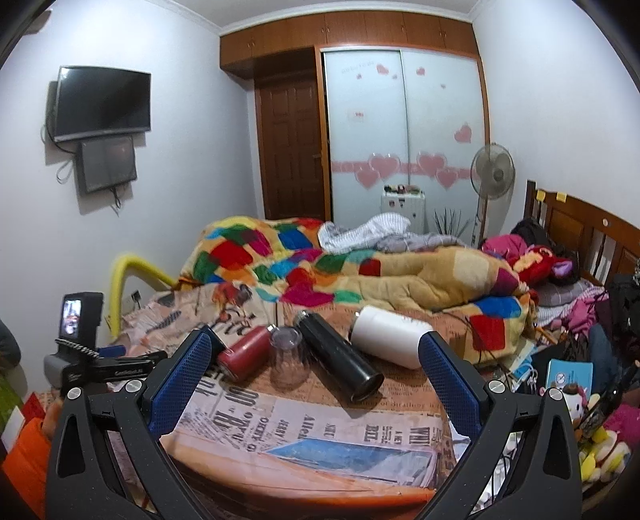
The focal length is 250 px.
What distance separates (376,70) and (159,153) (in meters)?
1.881

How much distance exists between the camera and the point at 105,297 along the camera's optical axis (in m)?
1.010

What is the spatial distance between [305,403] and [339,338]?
0.396 feet

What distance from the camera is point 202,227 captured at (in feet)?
6.436

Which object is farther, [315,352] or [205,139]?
[205,139]

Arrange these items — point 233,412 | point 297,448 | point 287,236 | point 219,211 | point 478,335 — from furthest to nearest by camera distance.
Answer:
point 219,211 > point 287,236 > point 478,335 > point 233,412 > point 297,448

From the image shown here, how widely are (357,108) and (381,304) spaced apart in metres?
1.841

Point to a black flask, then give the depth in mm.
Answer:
(340, 356), 355 mm

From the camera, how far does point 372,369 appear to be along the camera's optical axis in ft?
1.068

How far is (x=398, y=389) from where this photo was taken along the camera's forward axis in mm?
344

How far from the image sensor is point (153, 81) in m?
1.091

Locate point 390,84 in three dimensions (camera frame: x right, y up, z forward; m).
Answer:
(0.676, 1.552, 1.637)

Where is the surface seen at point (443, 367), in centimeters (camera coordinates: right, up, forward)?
(5.4, -4.2, 8.5)

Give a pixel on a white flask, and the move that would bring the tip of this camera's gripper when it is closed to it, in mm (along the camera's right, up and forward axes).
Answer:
[389, 336], offset (122, -77, 238)

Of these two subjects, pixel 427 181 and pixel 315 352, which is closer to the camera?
pixel 315 352

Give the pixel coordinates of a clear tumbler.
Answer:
(288, 357)

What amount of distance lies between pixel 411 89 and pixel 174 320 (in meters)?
2.316

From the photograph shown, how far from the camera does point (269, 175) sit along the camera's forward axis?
2832 mm

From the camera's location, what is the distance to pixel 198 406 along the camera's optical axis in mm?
334

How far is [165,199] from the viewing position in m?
1.485
